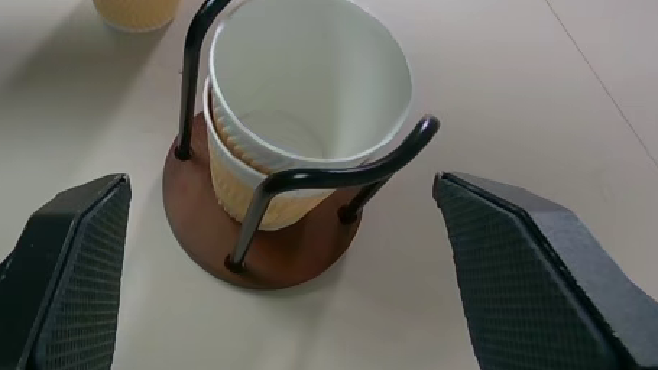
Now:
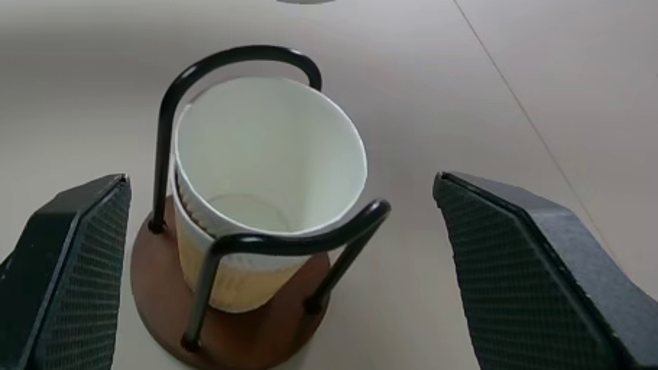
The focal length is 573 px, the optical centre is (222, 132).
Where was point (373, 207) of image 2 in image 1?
[423, 128]
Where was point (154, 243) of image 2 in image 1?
[183, 169]
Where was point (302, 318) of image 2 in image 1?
[339, 226]
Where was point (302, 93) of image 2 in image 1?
[336, 6]
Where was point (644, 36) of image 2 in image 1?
out of view
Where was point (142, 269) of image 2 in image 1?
[173, 197]
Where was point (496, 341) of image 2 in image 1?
on the gripper
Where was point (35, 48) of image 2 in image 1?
out of view
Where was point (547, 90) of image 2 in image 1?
out of view
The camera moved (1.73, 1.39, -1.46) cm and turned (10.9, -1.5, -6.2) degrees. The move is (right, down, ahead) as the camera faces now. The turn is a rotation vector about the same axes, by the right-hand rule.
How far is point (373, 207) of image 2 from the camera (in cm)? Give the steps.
In image 1: (423, 128)
Lens distortion: small
Corrected for the turn = (423, 128) rotated by (-10.9, 1.5, 6.2) degrees = (438, 262)
Disparity in x = 438 - 373 = 65 px
Pixels from centre = 438 - 222 = 216 px
Depth = (focal length · move right - pixels from centre · move ahead) / disparity = (573 · 1.73 - 216 · (-1.46)) / 65 = (991.29 - (-315.36)) / 65 = 1306.65 / 65 = 20.1 cm
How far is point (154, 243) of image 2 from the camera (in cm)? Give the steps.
In image 1: (183, 169)
Lens distortion: small
Corrected for the turn = (183, 169) rotated by (-10.9, 1.5, 6.2) degrees = (187, 277)
Disparity in y = 277 - 243 = 34 px
Pixels from centre = 277 - 132 = 145 px
Depth = (focal length · move down - pixels from centre · move ahead) / disparity = (573 · 1.39 - 145 · (-1.46)) / 34 = (796.47 - (-211.7)) / 34 = 1008.17 / 34 = 29.7 cm
